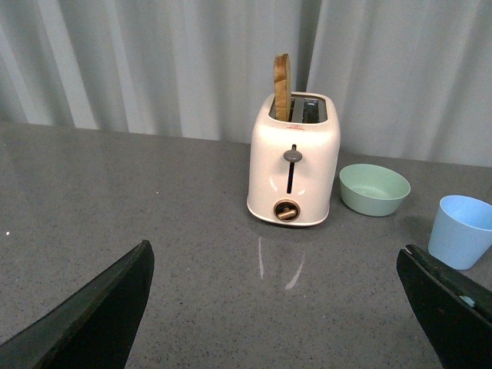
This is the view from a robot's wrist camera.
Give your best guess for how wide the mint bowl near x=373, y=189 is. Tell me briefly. Approximately 116 mm.
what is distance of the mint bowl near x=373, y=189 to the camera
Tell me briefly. Approximately 593 mm.
